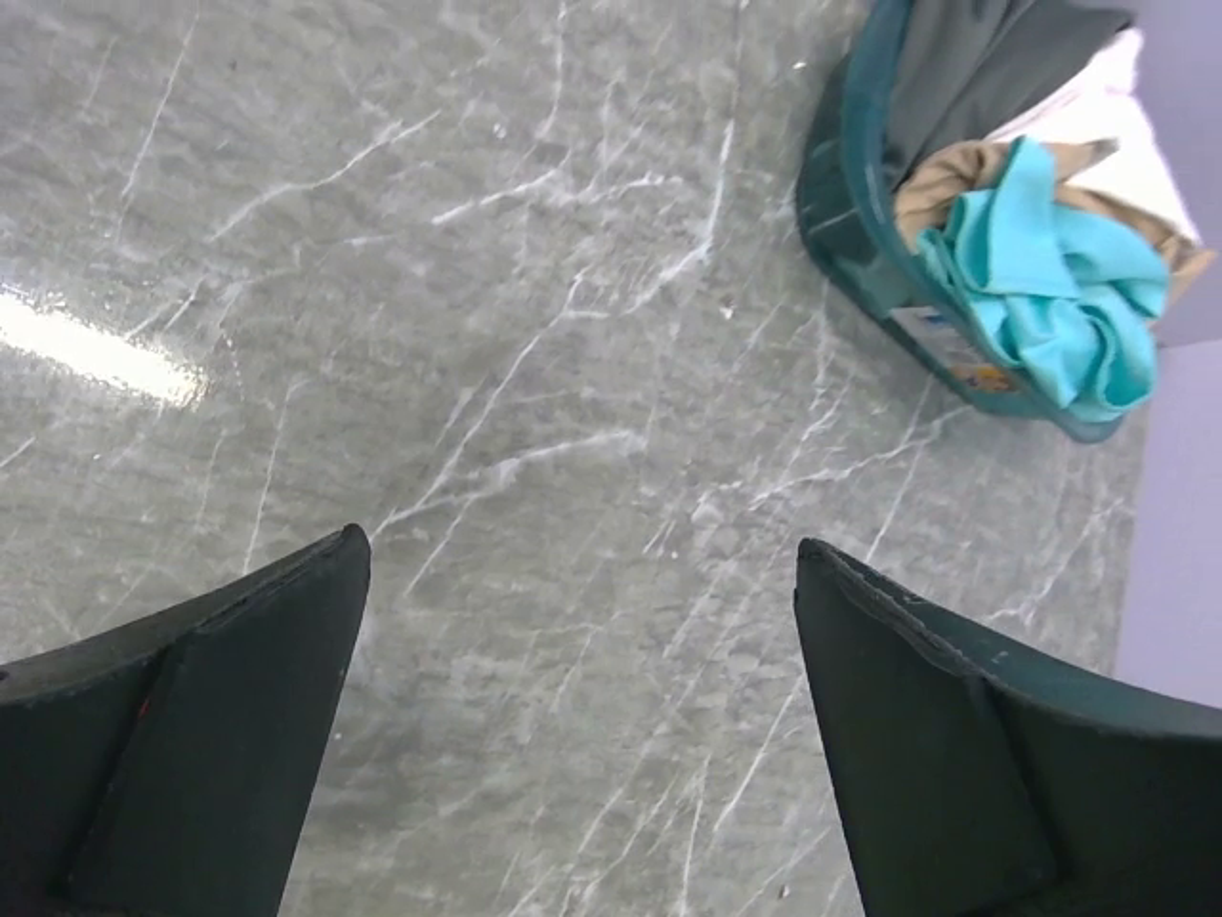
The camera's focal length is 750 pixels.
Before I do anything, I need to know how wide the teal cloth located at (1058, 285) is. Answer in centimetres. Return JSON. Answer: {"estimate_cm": 12.0}
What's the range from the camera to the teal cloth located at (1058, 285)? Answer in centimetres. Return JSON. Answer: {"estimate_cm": 44.6}
